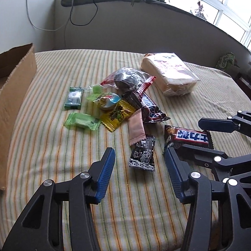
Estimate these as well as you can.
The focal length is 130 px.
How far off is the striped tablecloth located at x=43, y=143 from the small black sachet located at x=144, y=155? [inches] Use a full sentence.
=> Measured point to point, the small black sachet located at x=144, y=155 and the striped tablecloth located at x=43, y=143 are 4.6 inches apart.
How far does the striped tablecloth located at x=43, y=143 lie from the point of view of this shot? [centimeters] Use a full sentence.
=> The camera sees the striped tablecloth located at x=43, y=143 at a depth of 11.8 centimeters.
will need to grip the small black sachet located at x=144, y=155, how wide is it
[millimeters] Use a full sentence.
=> Measured across, the small black sachet located at x=144, y=155 comes to 24 millimeters.
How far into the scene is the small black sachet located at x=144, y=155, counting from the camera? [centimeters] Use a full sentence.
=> The camera is separated from the small black sachet located at x=144, y=155 by 13.3 centimeters.
